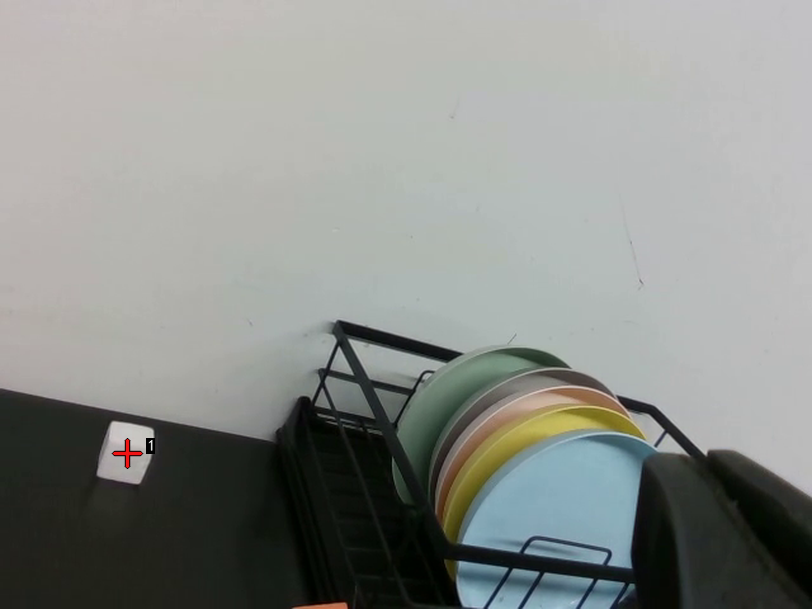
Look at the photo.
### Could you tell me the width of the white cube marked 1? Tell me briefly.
The white cube marked 1: about 37 mm.

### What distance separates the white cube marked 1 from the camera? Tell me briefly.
Close to 597 mm.

